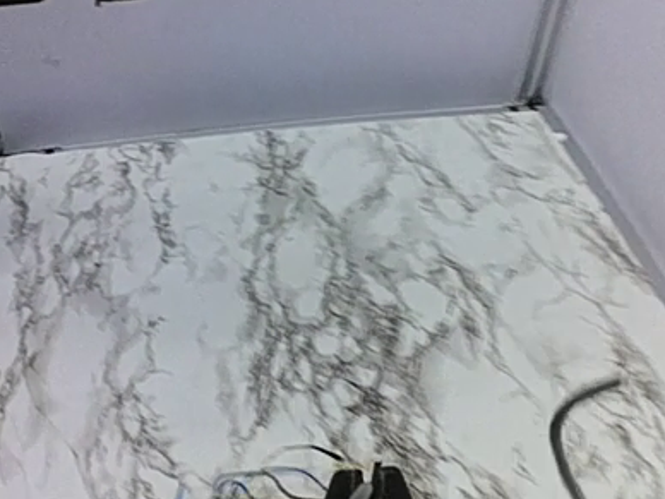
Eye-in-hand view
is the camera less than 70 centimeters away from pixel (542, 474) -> Yes
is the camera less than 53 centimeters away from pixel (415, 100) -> No
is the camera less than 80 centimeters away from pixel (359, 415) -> Yes
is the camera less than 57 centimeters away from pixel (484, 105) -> No
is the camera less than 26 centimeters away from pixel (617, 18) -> No
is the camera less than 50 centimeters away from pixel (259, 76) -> No
